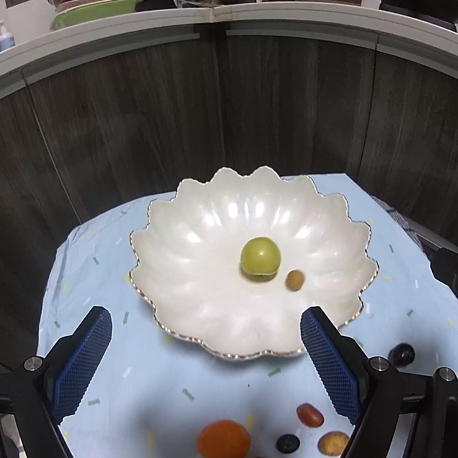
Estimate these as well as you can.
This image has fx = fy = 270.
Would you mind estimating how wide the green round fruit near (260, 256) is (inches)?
1.8 inches.

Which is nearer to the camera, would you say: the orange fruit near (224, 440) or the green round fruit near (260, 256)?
The orange fruit.

